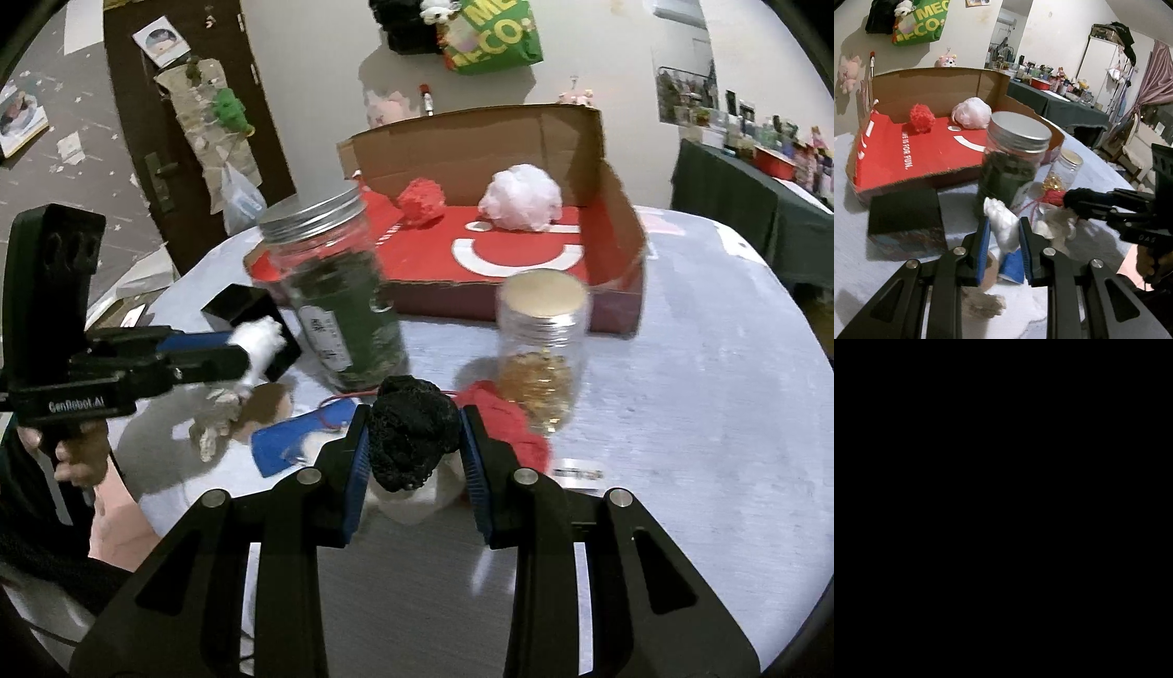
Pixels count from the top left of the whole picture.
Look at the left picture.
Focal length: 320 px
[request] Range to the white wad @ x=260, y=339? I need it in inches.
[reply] about 6.5 in
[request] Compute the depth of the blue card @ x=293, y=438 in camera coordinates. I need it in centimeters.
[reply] about 17.4 cm
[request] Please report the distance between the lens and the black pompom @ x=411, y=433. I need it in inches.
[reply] about 3.9 in
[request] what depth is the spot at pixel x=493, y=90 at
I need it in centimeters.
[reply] about 93.7 cm
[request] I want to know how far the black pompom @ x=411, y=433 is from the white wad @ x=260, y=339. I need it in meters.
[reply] about 0.110 m
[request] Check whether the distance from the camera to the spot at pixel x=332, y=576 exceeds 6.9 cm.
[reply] yep
